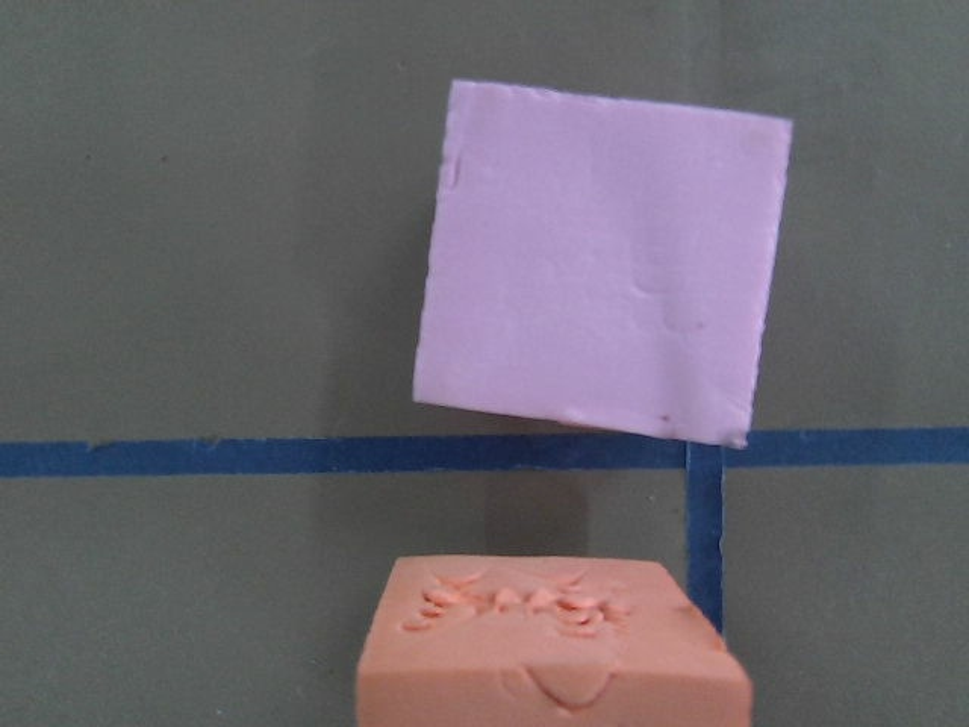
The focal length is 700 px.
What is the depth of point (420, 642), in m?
0.12
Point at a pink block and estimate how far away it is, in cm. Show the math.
Position in the image: (603, 243)
Edge pixels: (431, 240), (767, 283)
Span in the image = sqrt((767 - 431)^2 + (283 - 240)^2) = 339 px
Real span ≈ 6.1 cm
Distance from the camera = focal length * real span / span in the image = 700 * 6.1 / 339 = 12.6 cm
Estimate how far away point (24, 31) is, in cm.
18.6
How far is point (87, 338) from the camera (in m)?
0.19
